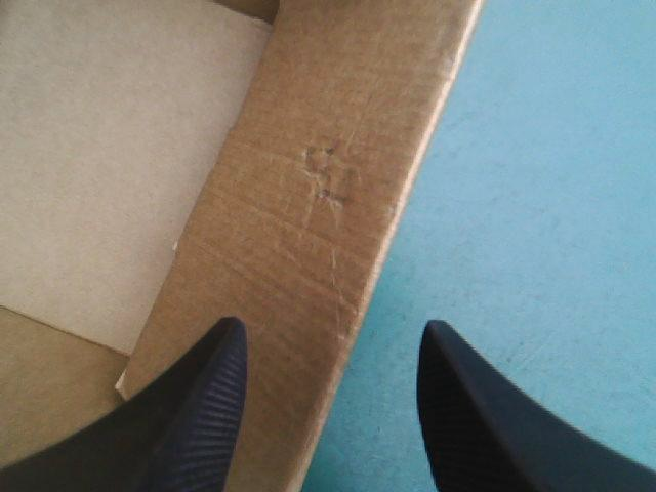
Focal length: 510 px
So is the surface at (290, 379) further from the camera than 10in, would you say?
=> No.
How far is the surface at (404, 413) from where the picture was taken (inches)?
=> 9.2
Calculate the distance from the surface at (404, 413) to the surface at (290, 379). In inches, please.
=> 4.4
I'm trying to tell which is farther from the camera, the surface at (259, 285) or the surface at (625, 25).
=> surface at (625, 25)
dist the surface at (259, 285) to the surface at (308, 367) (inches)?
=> 1.4
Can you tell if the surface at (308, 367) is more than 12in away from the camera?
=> No.
